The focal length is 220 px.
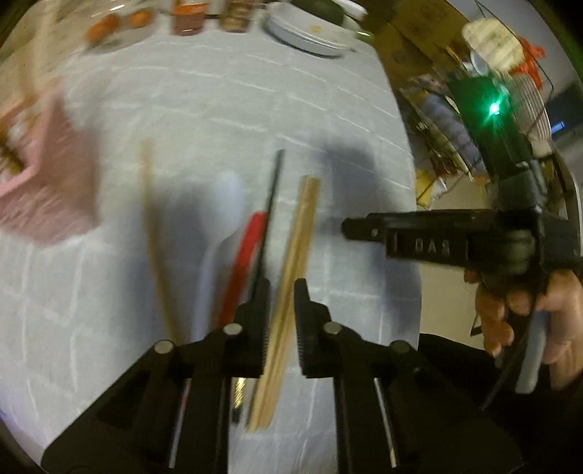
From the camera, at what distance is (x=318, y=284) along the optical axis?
0.616ft

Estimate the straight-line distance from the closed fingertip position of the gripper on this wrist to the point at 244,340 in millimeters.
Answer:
57

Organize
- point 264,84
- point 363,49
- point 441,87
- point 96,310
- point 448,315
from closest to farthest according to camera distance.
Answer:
1. point 96,310
2. point 264,84
3. point 441,87
4. point 363,49
5. point 448,315

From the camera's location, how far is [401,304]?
8.37 inches

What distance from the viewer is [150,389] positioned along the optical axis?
4.5cm

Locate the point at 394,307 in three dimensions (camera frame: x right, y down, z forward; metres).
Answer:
(0.120, 0.083, 0.208)

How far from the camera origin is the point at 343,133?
0.834ft

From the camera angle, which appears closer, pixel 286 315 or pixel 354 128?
pixel 286 315

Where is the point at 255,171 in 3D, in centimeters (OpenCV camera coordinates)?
(-2.3, -5.3, 19.7)

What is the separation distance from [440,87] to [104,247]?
0.643 metres

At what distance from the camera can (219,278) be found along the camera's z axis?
0.532ft

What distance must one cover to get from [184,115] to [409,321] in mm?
329

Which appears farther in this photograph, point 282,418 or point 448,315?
point 448,315

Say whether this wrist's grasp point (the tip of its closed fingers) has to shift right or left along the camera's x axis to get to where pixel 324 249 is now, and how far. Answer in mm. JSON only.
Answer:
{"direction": "right", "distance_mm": 39}

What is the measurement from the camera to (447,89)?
329mm

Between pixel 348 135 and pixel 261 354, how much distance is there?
0.263 metres

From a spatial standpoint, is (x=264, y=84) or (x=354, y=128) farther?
(x=354, y=128)

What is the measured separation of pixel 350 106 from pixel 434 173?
0.375 metres

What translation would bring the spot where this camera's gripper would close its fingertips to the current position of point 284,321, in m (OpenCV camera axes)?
(0.002, 0.037, 0.038)

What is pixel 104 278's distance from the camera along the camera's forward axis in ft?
0.425

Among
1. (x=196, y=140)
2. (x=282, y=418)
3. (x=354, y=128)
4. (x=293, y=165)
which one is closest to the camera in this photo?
(x=282, y=418)

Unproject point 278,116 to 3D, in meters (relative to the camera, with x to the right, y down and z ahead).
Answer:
(-0.004, -0.126, 0.226)

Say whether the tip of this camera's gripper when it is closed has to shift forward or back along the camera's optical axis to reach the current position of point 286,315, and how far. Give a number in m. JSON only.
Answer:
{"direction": "forward", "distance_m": 0.039}

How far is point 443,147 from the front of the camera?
15.51 inches

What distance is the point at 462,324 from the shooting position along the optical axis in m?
1.180

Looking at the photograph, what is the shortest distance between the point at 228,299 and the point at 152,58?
1.026 ft
